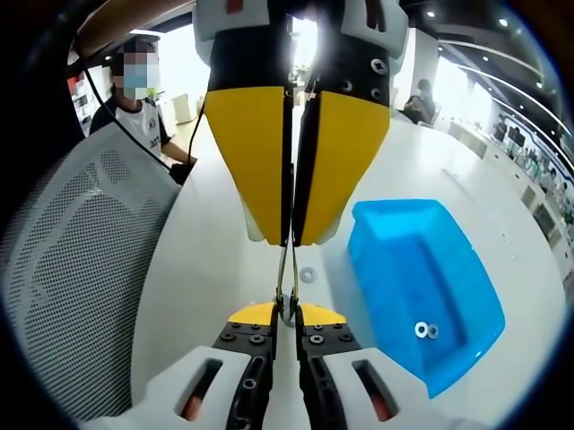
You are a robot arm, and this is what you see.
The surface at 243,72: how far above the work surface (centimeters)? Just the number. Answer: 15.4
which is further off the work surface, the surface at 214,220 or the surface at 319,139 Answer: surface at 319,139
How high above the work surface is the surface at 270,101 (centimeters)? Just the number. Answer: 14.6
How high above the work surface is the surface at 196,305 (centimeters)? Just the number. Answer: 0.0
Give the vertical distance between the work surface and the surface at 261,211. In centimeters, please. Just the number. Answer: 11.8
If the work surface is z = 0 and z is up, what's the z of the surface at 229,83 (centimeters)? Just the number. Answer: 15.2
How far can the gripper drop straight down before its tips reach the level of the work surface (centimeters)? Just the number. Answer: 2.2
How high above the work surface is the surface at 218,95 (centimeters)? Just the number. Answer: 14.9
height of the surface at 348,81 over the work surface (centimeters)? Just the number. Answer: 15.3
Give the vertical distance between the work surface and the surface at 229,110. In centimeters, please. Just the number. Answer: 14.5
